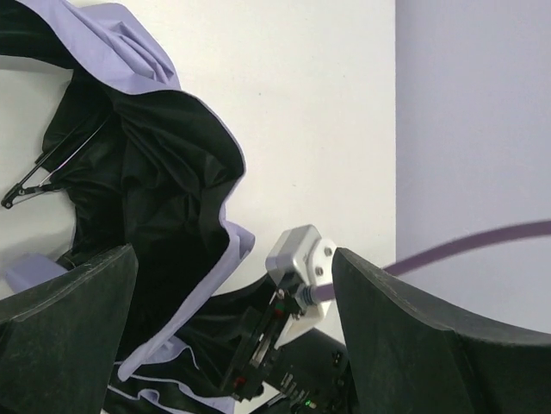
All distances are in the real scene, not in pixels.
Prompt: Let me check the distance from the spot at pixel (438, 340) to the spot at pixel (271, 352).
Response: Just about 0.205 metres.

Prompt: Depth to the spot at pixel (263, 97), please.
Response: That's 0.447 metres.

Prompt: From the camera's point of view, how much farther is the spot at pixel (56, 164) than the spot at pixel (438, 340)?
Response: Just about 0.189 metres.

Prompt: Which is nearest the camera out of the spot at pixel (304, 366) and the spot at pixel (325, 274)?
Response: The spot at pixel (325, 274), I think.

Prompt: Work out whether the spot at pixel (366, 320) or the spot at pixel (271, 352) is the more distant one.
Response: I'd go with the spot at pixel (271, 352).

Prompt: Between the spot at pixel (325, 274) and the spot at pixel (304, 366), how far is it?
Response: Around 0.084 metres, point to point.

